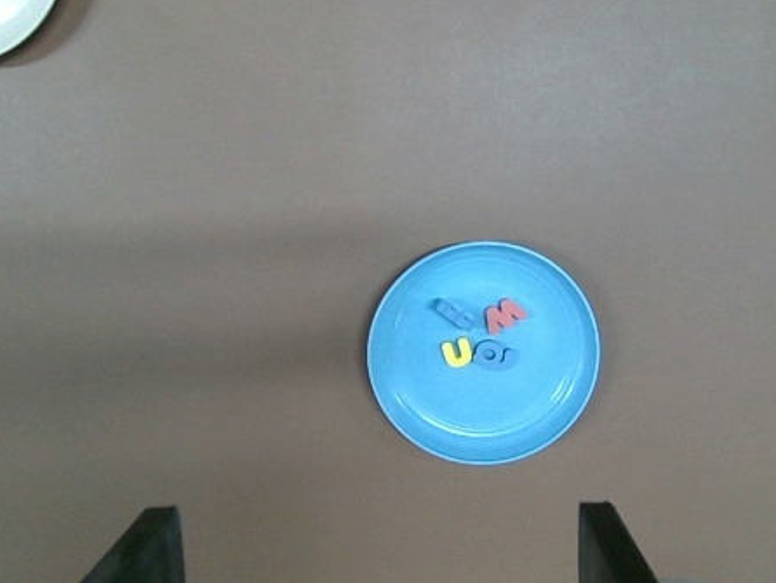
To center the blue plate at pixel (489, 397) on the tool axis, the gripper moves 7 centimeters right and 10 centimeters down.
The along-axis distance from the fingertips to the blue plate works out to 43 centimeters.
